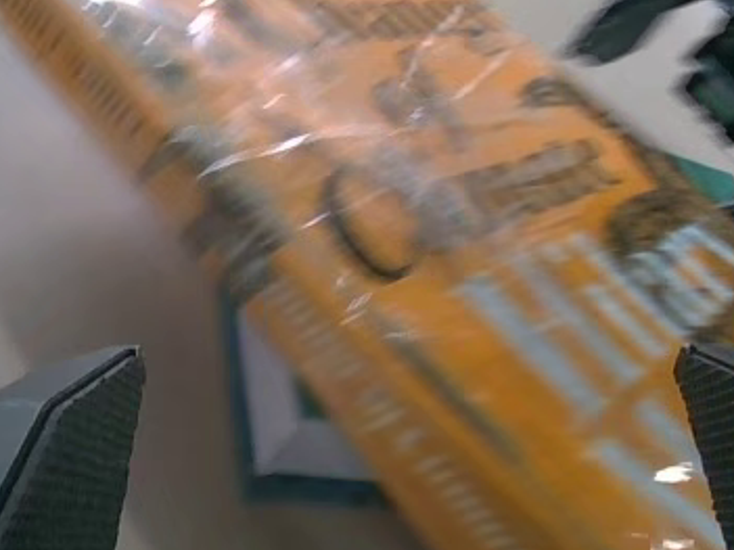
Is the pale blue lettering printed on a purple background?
No, the background behind the pale blue lettering is orange.
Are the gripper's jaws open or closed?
The jaws are open, with a wide gap between them.
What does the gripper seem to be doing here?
It seems to be handling or reaching for a shiny, plastic-wrapped orange item, though the blur makes the exact step hard to tell.
What depth does the camera see the spot at x=498, y=333 at?
It's roughly 0.173 m from the lens.
